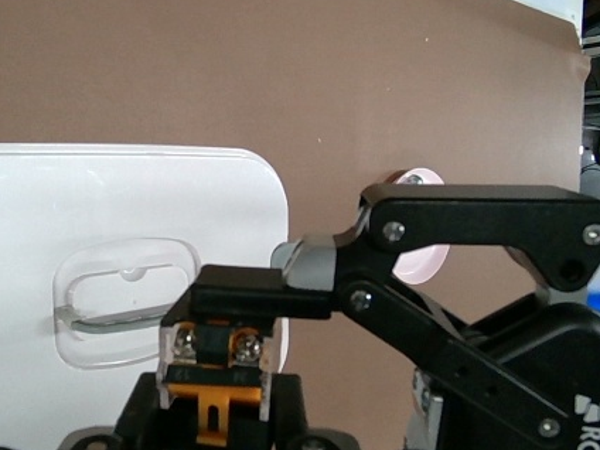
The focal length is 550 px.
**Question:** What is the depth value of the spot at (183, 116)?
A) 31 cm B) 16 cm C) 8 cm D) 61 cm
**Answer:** D

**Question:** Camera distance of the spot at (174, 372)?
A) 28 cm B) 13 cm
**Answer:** B

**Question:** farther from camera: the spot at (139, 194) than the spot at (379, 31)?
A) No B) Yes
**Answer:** A

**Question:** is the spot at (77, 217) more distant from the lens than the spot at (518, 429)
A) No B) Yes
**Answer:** B

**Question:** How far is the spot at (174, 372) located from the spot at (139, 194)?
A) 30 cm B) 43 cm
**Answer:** A

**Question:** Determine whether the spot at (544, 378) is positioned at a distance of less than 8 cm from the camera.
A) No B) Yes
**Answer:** A

